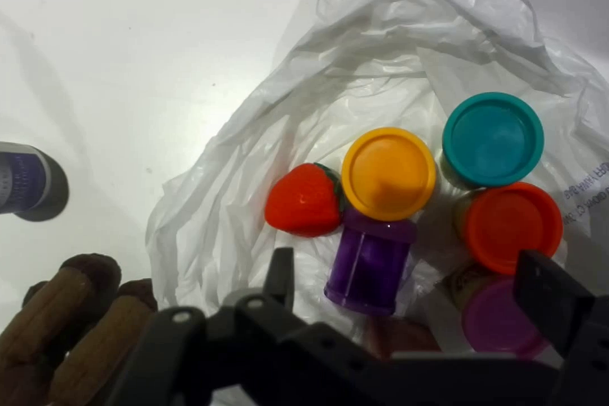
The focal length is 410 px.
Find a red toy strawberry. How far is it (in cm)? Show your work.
Location: (303, 200)
Endpoints: (298, 235), (314, 163)
Size in the image = √((314 − 298)² + (235 − 163)²) = 74 px
Real size ≈ 4.4 cm
Distance = focal length × real size ÷ size in the image = 410 × 4.4 ÷ 74 = 24.4 cm
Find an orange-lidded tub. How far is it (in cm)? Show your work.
Location: (388, 173)
Endpoints: (341, 174), (436, 174)
Size in the image = 436 − 341 = 95 px
Real size ≈ 5.1 cm
Distance = focal length × real size ÷ size in the image = 410 × 5.1 ÷ 95 = 22.0 cm
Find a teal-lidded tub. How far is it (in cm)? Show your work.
Location: (493, 140)
Endpoints: (442, 141), (544, 137)
Size in the image = √((544 − 442)² + (141 − 137)²) = 102 px
Real size ≈ 5.3 cm
Distance = focal length × real size ÷ size in the image = 410 × 5.3 ÷ 102 = 21.3 cm
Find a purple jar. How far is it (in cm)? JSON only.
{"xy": [367, 270], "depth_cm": 24.4}
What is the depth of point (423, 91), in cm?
26.7
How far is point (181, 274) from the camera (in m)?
0.255
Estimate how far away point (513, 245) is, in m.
0.231
